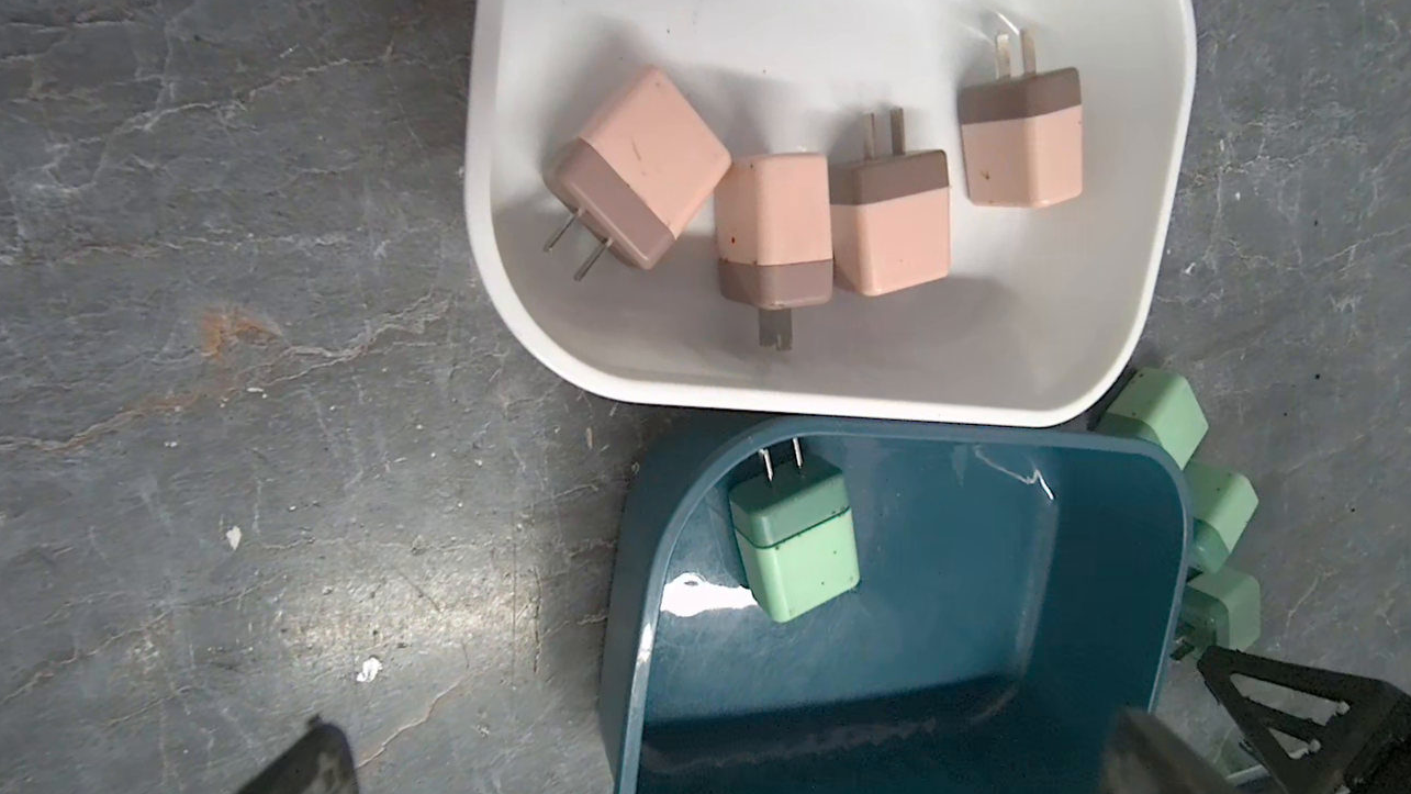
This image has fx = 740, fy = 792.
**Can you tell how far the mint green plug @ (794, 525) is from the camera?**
About 11 inches.

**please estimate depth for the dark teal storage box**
Estimated at 13 inches.

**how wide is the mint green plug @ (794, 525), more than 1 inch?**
yes

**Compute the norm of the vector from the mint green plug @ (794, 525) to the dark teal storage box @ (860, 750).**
Approximately 5 inches.

